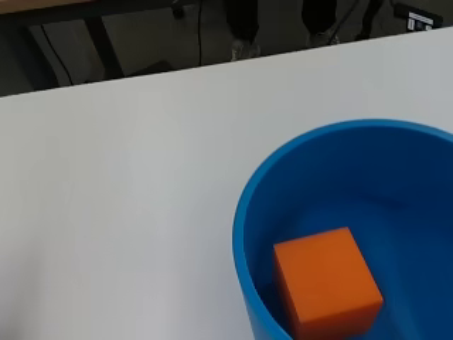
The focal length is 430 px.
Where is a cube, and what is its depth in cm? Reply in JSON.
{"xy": [327, 281], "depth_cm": 26.4}
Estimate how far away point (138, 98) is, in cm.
48.9
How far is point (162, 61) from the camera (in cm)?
203.3
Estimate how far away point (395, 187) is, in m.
0.306
